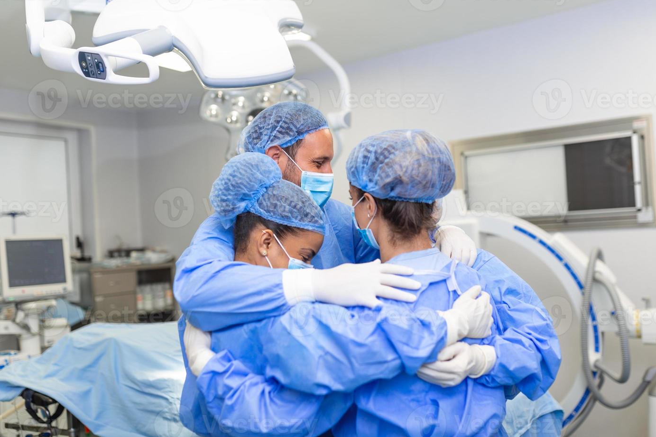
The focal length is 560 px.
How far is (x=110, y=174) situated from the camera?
552cm

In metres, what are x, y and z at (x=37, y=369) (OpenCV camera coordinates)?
(-1.41, 0.73, 2.71)

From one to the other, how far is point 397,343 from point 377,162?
40 centimetres

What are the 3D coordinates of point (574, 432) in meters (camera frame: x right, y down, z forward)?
(1.47, 1.28, 3.32)

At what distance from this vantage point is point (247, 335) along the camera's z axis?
1.18m

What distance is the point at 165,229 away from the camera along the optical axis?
5.60 m

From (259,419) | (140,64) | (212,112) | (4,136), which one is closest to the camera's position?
(259,419)

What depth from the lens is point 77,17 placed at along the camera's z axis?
10.5 ft

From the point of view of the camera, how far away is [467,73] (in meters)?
3.85

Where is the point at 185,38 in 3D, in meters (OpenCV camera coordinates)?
(-0.33, -0.42, 1.31)

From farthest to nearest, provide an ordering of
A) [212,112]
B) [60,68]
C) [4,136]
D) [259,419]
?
[4,136], [212,112], [60,68], [259,419]

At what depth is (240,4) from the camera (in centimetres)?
135

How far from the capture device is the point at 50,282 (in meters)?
3.81

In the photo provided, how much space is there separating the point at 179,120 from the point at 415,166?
472cm

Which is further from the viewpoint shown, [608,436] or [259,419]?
[608,436]

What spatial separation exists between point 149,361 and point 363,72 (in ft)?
8.99

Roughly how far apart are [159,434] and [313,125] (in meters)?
1.67

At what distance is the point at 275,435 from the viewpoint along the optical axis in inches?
43.0

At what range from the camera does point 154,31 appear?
131cm

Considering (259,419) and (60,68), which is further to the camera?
(60,68)

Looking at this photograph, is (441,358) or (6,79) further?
(6,79)

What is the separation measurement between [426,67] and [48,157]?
3.46 m

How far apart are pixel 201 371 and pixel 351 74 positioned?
11.9 ft
